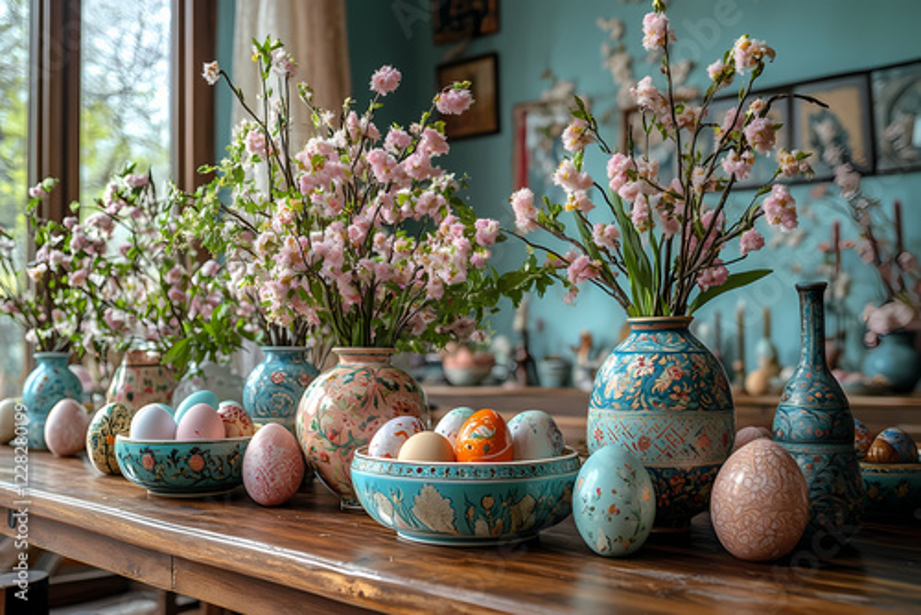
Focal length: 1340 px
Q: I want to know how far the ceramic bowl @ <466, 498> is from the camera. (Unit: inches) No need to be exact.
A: Approximately 46 inches.
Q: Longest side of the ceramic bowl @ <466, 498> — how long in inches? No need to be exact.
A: Approximately 7 inches.
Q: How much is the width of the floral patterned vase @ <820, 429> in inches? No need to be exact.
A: Approximately 3 inches.
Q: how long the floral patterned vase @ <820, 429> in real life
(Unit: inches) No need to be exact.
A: Approximately 9 inches.
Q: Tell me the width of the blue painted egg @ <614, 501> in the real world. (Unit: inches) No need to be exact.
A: Approximately 3 inches.
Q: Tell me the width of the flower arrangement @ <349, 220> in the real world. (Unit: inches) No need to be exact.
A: Approximately 14 inches.
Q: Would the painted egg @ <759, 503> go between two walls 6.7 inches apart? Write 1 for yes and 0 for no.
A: 1
